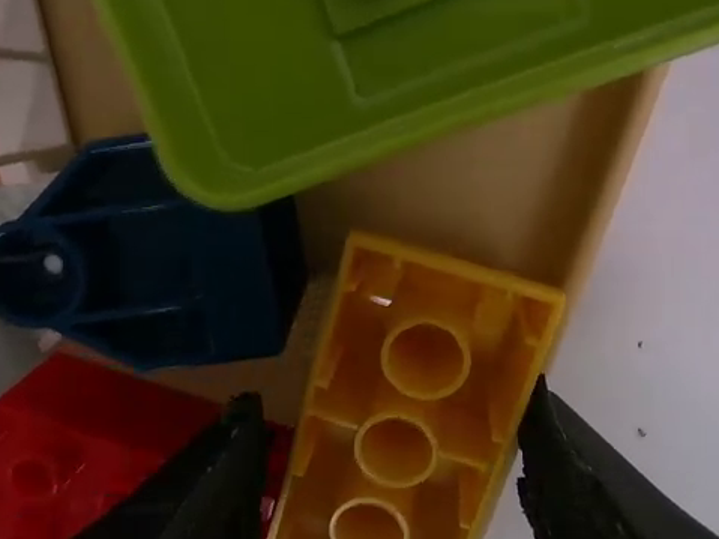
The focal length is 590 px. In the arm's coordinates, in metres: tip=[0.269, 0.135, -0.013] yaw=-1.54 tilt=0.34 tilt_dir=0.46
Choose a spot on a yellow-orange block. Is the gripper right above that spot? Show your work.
Yellow-orange block: pixel (395, 451)
Where the gripper would land: (389, 426)
Offset right in the picture ~ 0.002 m
Offset up in the picture ~ -0.002 m
Picture right, in the arm's axes = (cos(yaw), sin(yaw)) = (cos(-1.54), sin(-1.54)) = (0.031, -1.000)
Picture up, in the arm's axes = (-sin(yaw), cos(yaw)) = (1.000, 0.031)
Move = offset right * picture right + offset up * picture up = 0.002 * (0.031, -1.000) + (-0.002) * (1.000, 0.031) = (-0.002, -0.002) m
New position = tip + move = (0.269, 0.135) + (-0.002, -0.002) = (0.267, 0.133) m
Distance to move = sqrt((-0.002)**2 + (-0.002)**2) = 0.003 m
Lined up (within 0.02 m)? 0.003 < 0.02, so yes
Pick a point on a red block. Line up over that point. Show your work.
Red block: pixel (60, 466)
Where the gripper would land: (389, 426)
Offset right in the picture ~ -0.055 m
Offset up in the picture ~ -0.008 m
Picture right, in the arm's axes = (cos(yaw), sin(yaw)) = (cos(-1.54), sin(-1.54)) = (0.031, -1.000)
Picture up, in the arm's axes = (-sin(yaw), cos(yaw)) = (1.000, 0.031)
Move = offset right * picture right + offset up * picture up = -0.055 * (0.031, -1.000) + (-0.008) * (1.000, 0.031) = (-0.010, 0.055) m
New position = tip + move = (0.269, 0.135) + (-0.010, 0.055) = (0.259, 0.190) m
Distance to move = sqrt((-0.010)**2 + 0.055**2) = 0.056 m
Lined up before the move (within 0.02 m)? 0.056 >= 0.02, so no
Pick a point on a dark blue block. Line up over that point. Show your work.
Dark blue block: pixel (179, 261)
Where the gripper would land: (389, 426)
Offset right in the picture ~ -0.027 m
Offset up in the picture ~ 0.030 m
Picture right, in the arm's axes = (cos(yaw), sin(yaw)) = (cos(-1.54), sin(-1.54)) = (0.031, -1.000)
Picture up, in the arm's axes = (-sin(yaw), cos(yaw)) = (1.000, 0.031)
Move = offset right * picture right + offset up * picture up = -0.027 * (0.031, -1.000) + 0.030 * (1.000, 0.031) = (0.029, 0.028) m
New position = tip + move = (0.269, 0.135) + (0.029, 0.028) = (0.298, 0.163) m
Distance to move = sqrt(0.029**2 + 0.028**2) = 0.040 m
Lined up before the move (within 0.02 m)? 0.040 >= 0.02, so no
